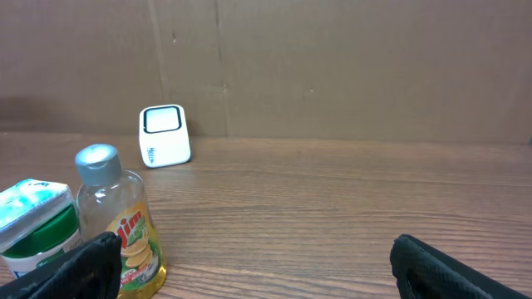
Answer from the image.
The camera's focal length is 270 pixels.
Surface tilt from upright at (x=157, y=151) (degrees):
5°
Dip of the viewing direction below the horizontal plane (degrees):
26°
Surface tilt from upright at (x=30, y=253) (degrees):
5°
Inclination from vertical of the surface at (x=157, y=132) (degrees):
69°
